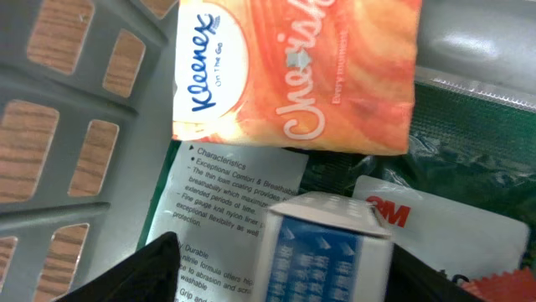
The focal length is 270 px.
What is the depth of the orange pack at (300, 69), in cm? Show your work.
Actual span ≈ 7.2 cm
Edge pixels: (176, 61), (413, 78)
Span in pixels = √((413 - 176)² + (78 - 61)²) = 238 px
Depth = focal length × actual span / span in pixels = 270 × 7.2 / 238 = 8.2 cm
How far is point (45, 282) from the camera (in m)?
0.085
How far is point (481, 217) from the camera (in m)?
0.095
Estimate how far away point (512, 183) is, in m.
0.097
